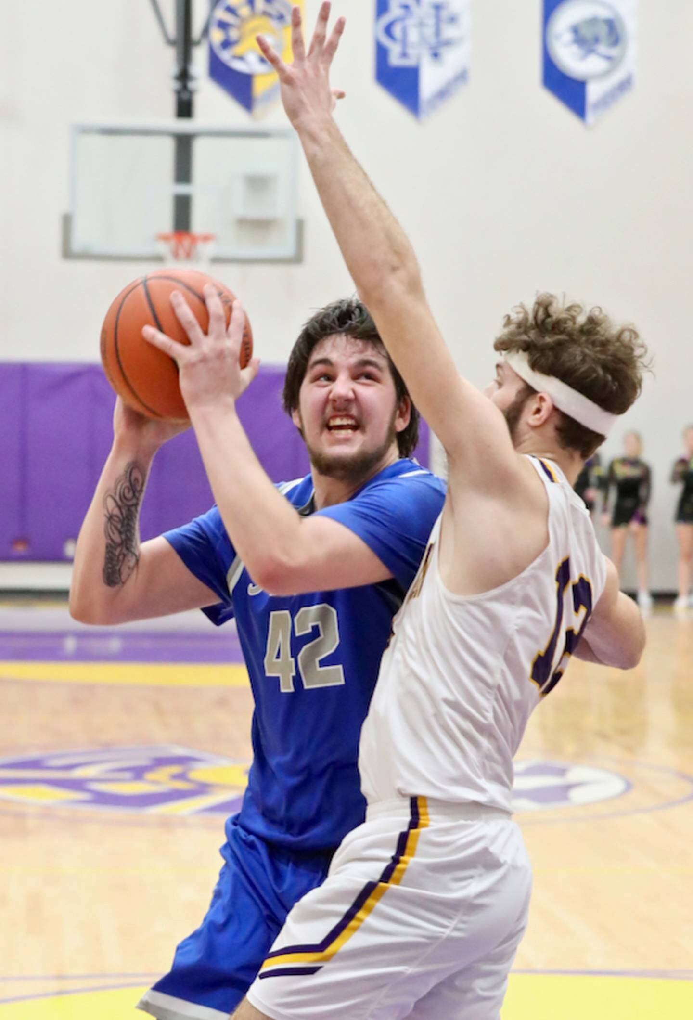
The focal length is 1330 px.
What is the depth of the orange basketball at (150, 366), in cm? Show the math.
Opposite edges: (157, 270), (158, 420)
Actual span ≈ 29.0 cm
Span in pixels = √((158 - 157)² + (420 - 270)²) = 150 px
Depth = focal length × actual span / span in pixels = 1330 × 29.0 / 150 = 257.1 cm
